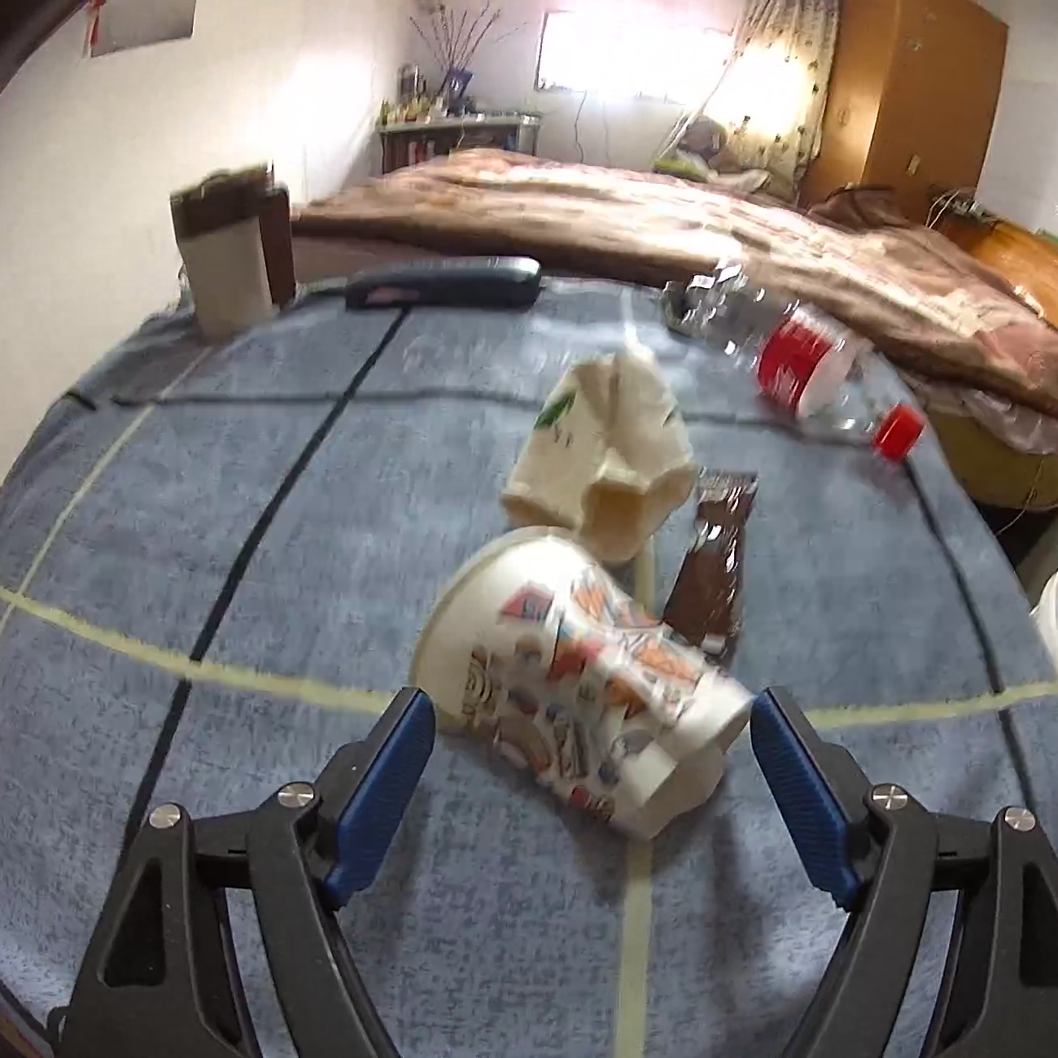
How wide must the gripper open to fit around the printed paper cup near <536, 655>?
5.1 centimeters
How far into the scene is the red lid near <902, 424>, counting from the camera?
21.7 centimeters
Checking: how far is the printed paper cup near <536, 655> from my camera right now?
11.7 centimeters
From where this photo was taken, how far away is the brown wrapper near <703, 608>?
16.6 centimeters
